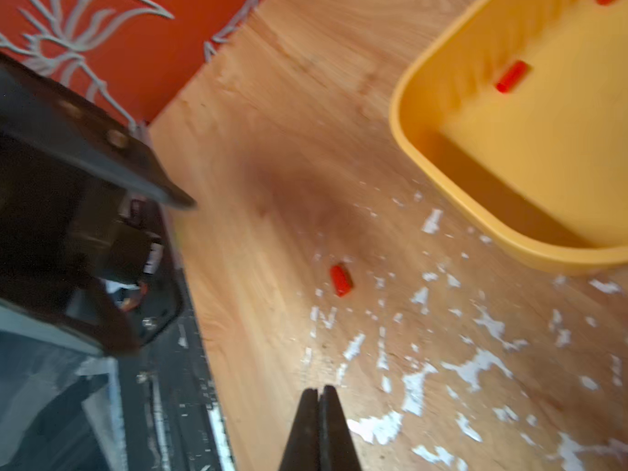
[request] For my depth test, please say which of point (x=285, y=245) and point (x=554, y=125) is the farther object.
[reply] Point (x=285, y=245)
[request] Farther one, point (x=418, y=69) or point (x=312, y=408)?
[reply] Point (x=418, y=69)
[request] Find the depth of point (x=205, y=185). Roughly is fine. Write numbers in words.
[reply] Forty centimetres
